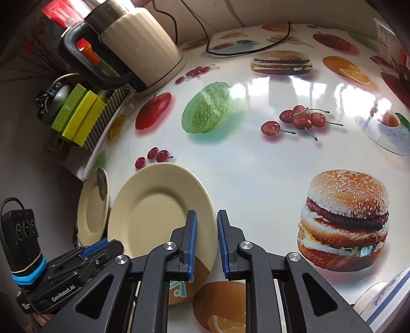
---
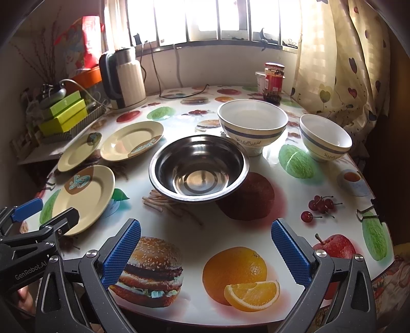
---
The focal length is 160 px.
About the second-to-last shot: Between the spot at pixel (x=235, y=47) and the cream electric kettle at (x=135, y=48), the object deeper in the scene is the spot at pixel (x=235, y=47).
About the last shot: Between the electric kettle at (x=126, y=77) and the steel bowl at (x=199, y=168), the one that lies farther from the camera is the electric kettle.
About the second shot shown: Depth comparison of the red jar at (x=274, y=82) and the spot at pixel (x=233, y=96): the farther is the spot at pixel (x=233, y=96).
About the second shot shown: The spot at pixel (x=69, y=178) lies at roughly 25.4 centimeters from the camera.
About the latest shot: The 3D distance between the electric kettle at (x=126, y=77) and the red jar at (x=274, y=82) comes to 48.7 centimeters.
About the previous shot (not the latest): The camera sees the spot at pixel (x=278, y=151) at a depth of 12.9 centimeters.
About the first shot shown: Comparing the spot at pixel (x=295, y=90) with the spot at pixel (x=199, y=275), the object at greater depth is the spot at pixel (x=295, y=90).
